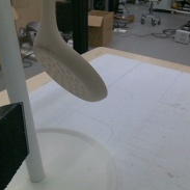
- How far away does point 120,131 sit from the point where this was shot?
A) 77.7 cm B) 299.3 cm C) 39.6 cm D) 152.5 cm
- C
- Estimate the distance between the camera and point 143,122.
A) 72.3 cm B) 41.9 cm
- B
- Estimate, in the real 3D scene, the distance from point 133,7 to point 144,122.
A) 461.4 cm B) 109.9 cm C) 225.2 cm
- A
- How far from the camera would you say point 144,122 is?
A) 41.9 cm B) 83.4 cm
- A
- Which of point 45,92 and point 133,7 is the camera farther from?
A) point 45,92 B) point 133,7
- B
